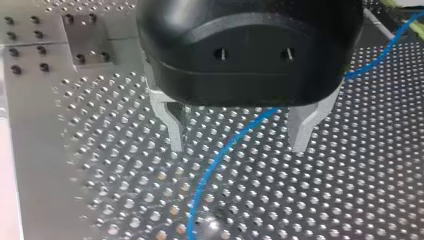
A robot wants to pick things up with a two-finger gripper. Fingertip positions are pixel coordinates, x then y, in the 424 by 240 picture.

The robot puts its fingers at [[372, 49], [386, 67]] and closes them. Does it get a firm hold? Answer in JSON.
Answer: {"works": true}

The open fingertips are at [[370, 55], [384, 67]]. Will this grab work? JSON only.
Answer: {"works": true}

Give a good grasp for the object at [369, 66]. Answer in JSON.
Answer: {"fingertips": [[368, 59], [380, 69]]}

